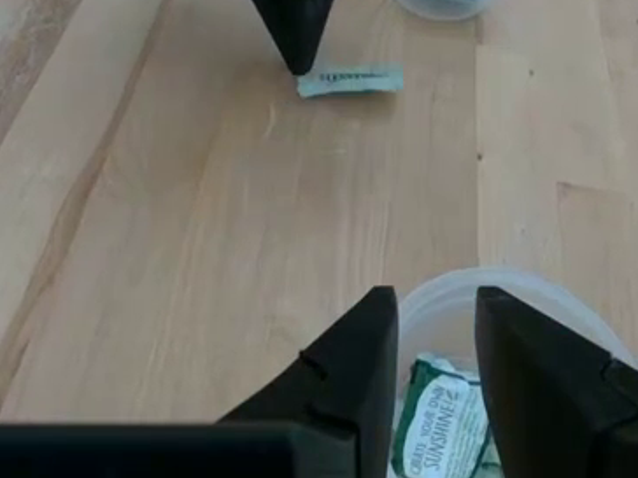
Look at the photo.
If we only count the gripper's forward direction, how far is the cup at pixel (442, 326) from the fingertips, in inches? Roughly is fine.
approximately 4 in
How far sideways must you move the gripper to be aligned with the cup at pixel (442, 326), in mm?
14 mm to the right
